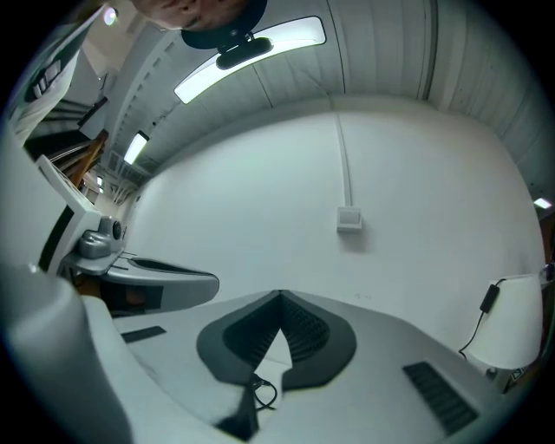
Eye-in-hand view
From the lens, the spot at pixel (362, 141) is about 559 millimeters away.
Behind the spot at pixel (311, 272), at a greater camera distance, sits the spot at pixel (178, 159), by 1061 millimeters.
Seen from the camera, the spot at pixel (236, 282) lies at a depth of 534 millimeters.
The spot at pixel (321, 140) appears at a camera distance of 655 millimeters.
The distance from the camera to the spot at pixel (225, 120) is 1243 millimeters.
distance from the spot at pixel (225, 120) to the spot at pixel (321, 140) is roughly 1285 millimeters
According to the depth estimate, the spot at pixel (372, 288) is 352 millimeters from the camera.
